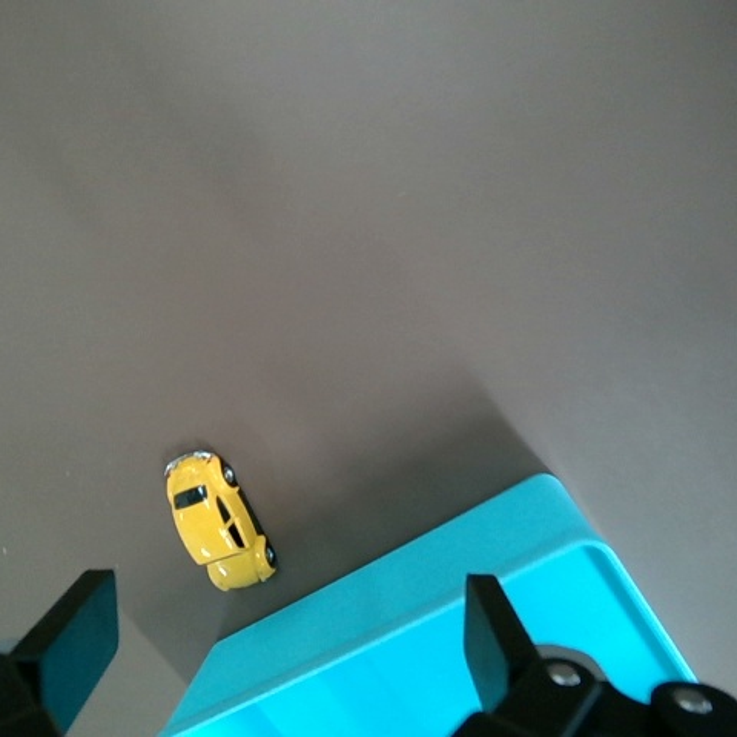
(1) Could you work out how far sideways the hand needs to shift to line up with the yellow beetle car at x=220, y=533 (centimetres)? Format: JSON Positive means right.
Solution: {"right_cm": -6.5}
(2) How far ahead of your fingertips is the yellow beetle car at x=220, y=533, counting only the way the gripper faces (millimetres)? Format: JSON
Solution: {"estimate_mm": 232}
